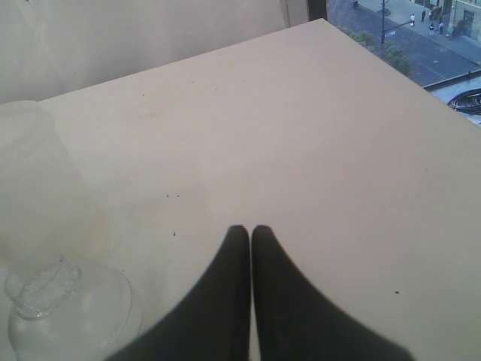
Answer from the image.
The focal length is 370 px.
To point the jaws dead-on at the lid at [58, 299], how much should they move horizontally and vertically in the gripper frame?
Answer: 0.127 metres to the left / 0.107 metres down
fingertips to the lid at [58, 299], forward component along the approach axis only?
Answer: Approx. 0.115 metres
